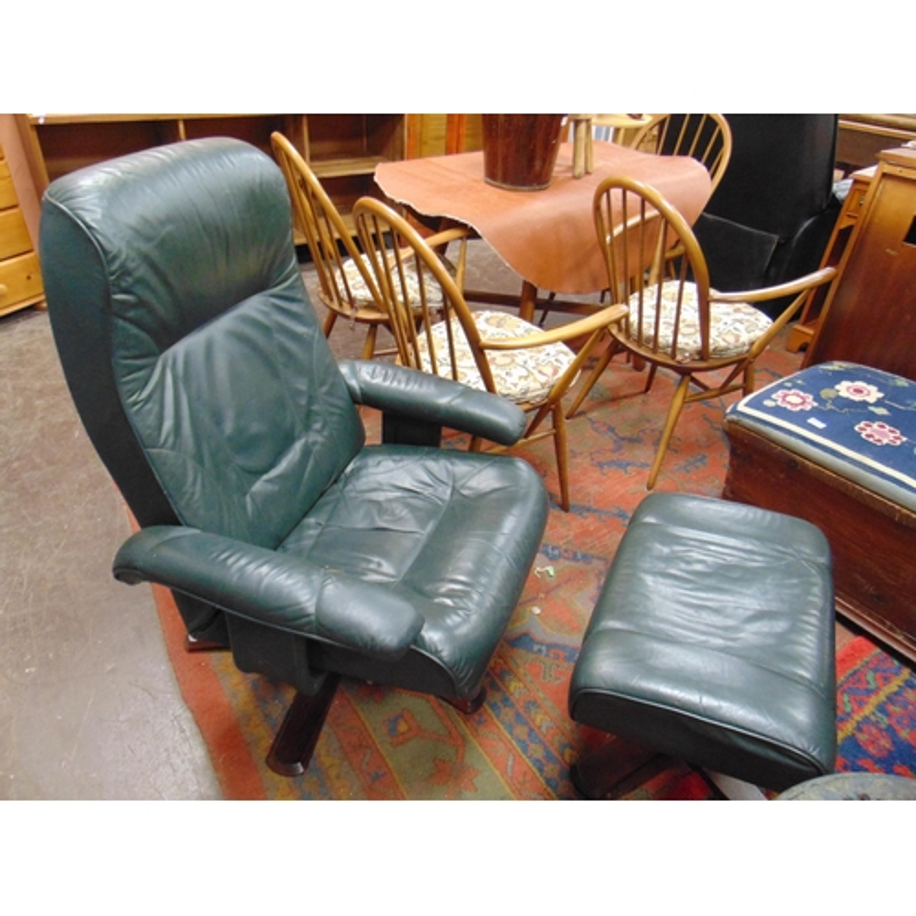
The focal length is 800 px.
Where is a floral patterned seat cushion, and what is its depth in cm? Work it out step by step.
Position in the image: (502, 363)
Edge pixels: (422, 339), (565, 370)
Size in pixels = sqrt((565 - 422)^2 + (370 - 339)^2) = 146 px
True size: about 34.3 cm
Depth = focal length * true size / size in pixels = 800 * 34.3 / 146 = 187.9 cm
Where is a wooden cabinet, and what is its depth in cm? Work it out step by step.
Position in the image: (308, 132)
Edge pixels: (22, 132), (403, 147)
Size in pixels = sqrt((403 - 22)^2 + (147 - 132)^2) = 381 px
True size: about 150.5 cm
Depth = focal length * true size / size in pixels = 800 * 150.5 / 381 = 316.0 cm
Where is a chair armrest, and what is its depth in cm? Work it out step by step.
Position in the image: (272, 588)
Edge pixels: (125, 545), (418, 632)
Size in pixels = sqrt((418 - 125)^2 + (632 - 545)^2) = 306 px
True size: about 44.5 cm
Depth = focal length * true size / size in pixels = 800 * 44.5 / 306 = 116.3 cm
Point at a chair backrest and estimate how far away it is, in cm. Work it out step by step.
Position in the image: (195, 338)
Edge pixels: (129, 158), (272, 546)
Size in pixels = sqrt((272 - 129)^2 + (546 - 158)^2) = 414 px
True size: about 67.4 cm
Depth = focal length * true size / size in pixels = 800 * 67.4 / 414 = 130.2 cm
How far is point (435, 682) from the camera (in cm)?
122.3
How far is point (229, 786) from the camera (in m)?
1.441
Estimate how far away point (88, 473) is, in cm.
209.3
